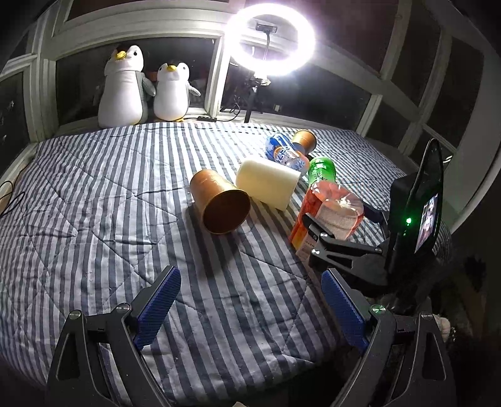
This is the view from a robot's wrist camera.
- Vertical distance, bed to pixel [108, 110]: 6.4 centimetres
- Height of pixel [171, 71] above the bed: 16.7 centimetres
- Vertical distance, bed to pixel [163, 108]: 4.1 centimetres
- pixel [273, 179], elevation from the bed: 5.6 centimetres
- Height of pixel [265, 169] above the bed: 6.1 centimetres
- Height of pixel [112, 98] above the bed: 10.0 centimetres
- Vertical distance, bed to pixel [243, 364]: 0.0 centimetres
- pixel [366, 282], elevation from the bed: 10.2 centimetres
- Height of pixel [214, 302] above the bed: 0.0 centimetres
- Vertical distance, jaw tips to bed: 10.5 centimetres
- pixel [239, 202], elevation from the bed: 3.5 centimetres
